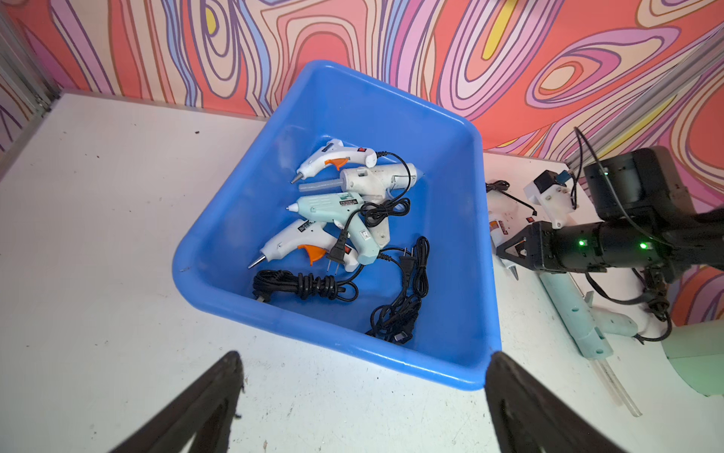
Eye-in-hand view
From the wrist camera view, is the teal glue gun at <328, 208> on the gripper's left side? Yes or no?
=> Yes
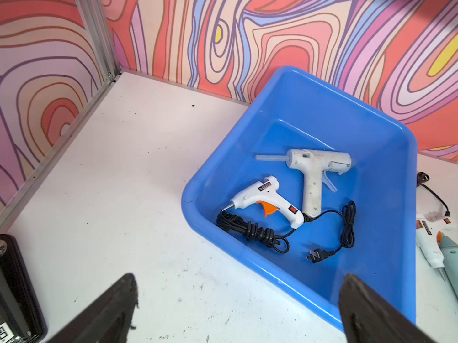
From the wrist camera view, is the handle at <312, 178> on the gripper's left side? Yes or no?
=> No
